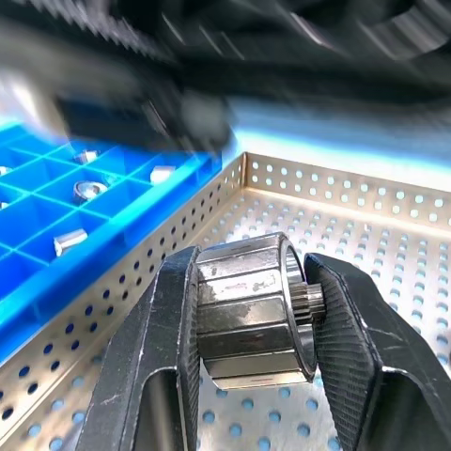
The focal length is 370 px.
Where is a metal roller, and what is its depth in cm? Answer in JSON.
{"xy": [258, 309], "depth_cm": 8.0}
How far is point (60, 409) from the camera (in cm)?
19.9
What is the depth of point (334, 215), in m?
0.350
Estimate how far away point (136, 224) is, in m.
0.238
